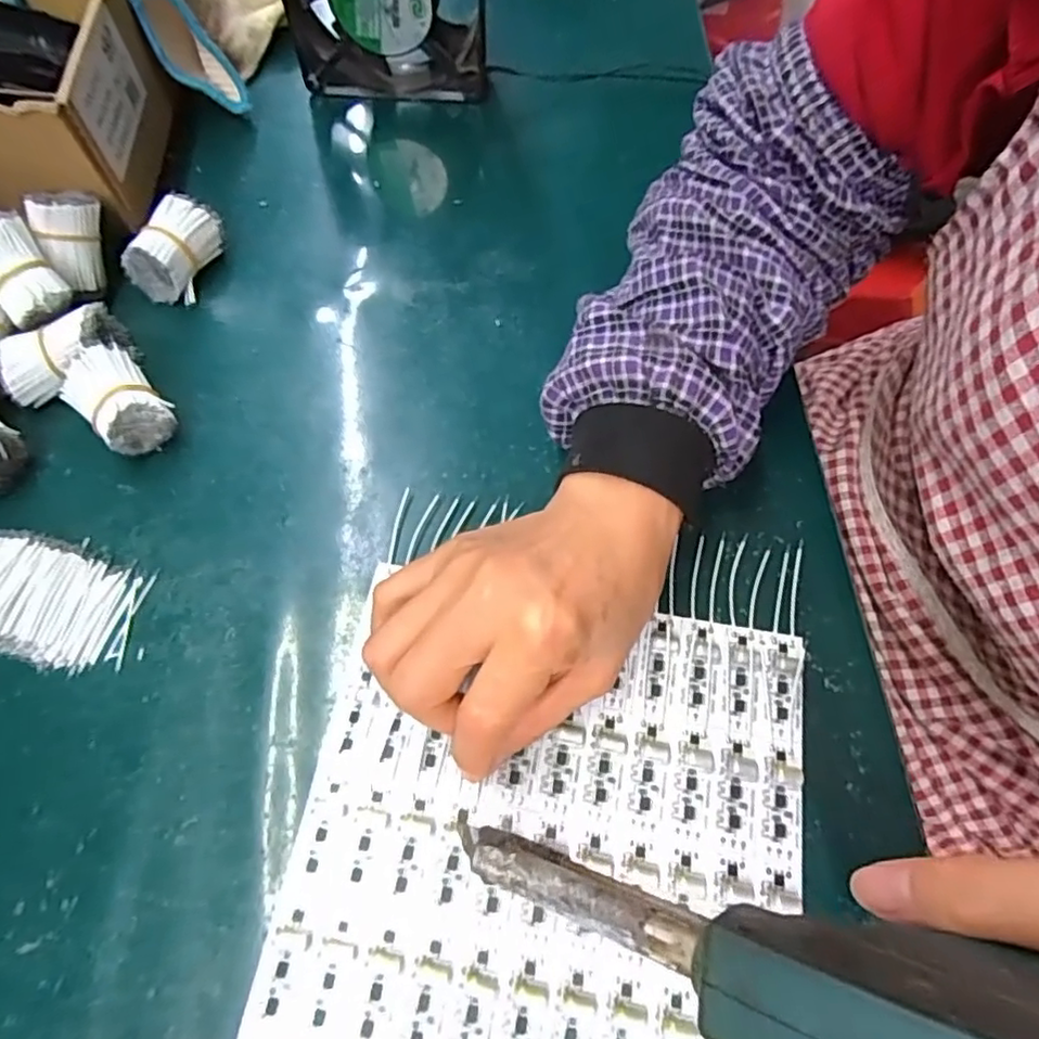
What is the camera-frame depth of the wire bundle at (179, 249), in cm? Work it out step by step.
Edge pixels: (204, 204), (150, 300)
True size parallel to the image plane: about 6.1 cm
Apparent size = sqrt((204 - 150)^2 + (300 - 204)^2) = 110 px
Focal length: about 670 px
Depth = focal length * true size / apparent size = 670 * 6.1 / 110 = 37.2 cm
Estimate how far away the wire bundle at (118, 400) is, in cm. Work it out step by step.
Edge pixels: (75, 356), (162, 447)
True size parallel to the image plane: about 6.2 cm
Apparent size = sqrt((162 - 75)^2 + (447 - 356)^2) = 126 px
Depth = focal length * true size / apparent size = 670 * 6.2 / 126 = 33.0 cm
